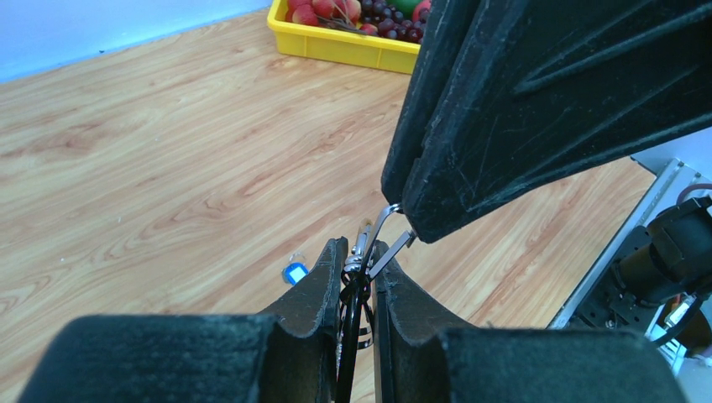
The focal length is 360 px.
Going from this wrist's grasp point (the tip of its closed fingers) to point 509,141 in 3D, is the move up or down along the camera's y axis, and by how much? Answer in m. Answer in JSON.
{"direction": "up", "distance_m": 0.030}

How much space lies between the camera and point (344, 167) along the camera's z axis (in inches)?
19.77

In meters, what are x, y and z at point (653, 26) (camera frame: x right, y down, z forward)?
(0.052, -0.032, 0.065)

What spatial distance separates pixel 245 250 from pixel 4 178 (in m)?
0.29

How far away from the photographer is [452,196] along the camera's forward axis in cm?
7.4

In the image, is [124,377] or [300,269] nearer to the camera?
[124,377]

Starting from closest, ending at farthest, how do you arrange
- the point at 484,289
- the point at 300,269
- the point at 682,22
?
1. the point at 682,22
2. the point at 300,269
3. the point at 484,289

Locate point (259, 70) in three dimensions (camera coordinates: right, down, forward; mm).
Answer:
(-169, -220, 588)

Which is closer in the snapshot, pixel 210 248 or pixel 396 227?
pixel 210 248

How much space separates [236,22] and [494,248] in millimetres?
588

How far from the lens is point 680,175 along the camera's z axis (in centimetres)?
60.5

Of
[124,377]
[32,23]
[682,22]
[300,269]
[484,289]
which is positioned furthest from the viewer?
[32,23]

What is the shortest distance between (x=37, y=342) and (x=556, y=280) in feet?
1.83

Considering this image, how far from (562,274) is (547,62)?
46.9 centimetres

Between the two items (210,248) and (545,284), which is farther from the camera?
(545,284)

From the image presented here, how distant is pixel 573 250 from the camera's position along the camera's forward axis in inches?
19.09

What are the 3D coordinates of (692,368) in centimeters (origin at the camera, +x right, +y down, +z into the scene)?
(37.9, 18.8, 41.4)

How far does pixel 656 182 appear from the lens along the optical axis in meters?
0.58

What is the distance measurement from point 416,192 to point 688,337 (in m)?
0.55

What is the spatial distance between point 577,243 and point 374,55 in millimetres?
425

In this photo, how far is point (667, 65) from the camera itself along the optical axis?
70 millimetres

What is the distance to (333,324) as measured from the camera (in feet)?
0.25

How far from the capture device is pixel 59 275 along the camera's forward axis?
0.36 meters

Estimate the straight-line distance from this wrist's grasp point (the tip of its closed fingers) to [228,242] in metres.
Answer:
0.31

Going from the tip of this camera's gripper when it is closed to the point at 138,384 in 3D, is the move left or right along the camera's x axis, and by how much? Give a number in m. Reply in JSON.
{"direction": "left", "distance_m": 0.017}

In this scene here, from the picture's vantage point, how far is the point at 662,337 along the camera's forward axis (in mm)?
430

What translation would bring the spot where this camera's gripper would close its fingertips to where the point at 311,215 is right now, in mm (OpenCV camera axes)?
(-62, -5, 303)
